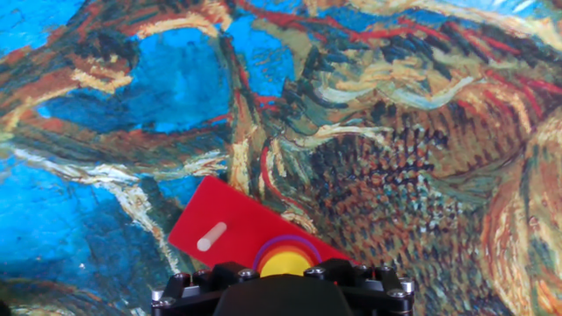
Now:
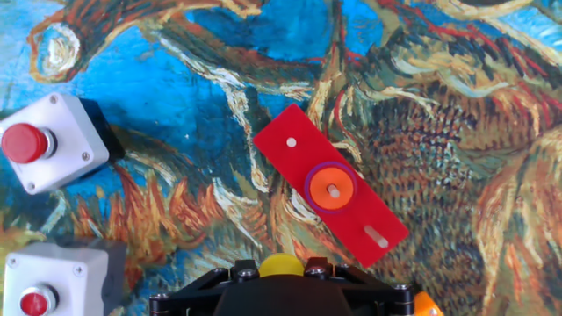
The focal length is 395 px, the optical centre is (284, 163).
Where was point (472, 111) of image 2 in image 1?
[438, 126]
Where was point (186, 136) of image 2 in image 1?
[81, 265]
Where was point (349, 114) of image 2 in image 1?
[283, 175]
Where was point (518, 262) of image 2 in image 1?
[557, 300]
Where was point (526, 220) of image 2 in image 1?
[550, 244]
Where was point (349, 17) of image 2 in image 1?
[245, 53]
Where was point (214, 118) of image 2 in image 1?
[110, 232]
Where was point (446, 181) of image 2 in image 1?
[432, 225]
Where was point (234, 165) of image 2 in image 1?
[154, 285]
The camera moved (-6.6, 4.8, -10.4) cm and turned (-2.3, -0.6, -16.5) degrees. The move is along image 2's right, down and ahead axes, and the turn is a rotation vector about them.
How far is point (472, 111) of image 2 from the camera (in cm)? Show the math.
Same point in image 1: (438, 126)
Lens distortion: small
Corrected for the turn = (438, 126) rotated by (2.3, 0.6, 16.5) degrees = (450, 156)
Shift in y = 156 - 111 = 45 px
Pixels from centre = 156 - 163 = -7 px
Depth = (focal length * move down - pixels from centre * move ahead) / shift = (395 * 4.8 - (-7) * (-10.4)) / 45 = (1896 - 72.8) / 45 = 1823.2 / 45 = 40.5 cm
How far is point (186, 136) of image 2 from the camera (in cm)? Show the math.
Same point in image 1: (81, 265)
Lens distortion: small
Corrected for the turn = (81, 265) rotated by (2.3, 0.6, 16.5) degrees = (69, 188)
Shift in x = 69 - 186 = -117 px
Pixels from centre = 69 - 284 = -215 px
Depth = (focal length * move right - pixels from centre * move ahead) / shift = (395 * (-6.6) - (-215) * (-10.4)) / (-117) = (-2607 - 2236) / (-117) = -4843 / (-117) = 41.4 cm
